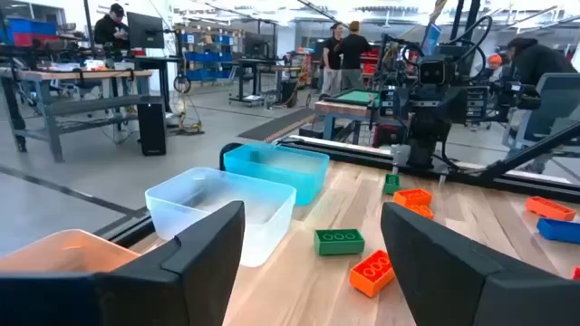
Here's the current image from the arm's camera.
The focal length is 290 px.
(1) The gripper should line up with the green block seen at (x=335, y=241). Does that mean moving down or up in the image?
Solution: Down.
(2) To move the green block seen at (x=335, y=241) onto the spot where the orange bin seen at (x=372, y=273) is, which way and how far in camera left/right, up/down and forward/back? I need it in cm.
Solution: Right 3.4 cm, then down 2.2 cm, then back 5.6 cm.
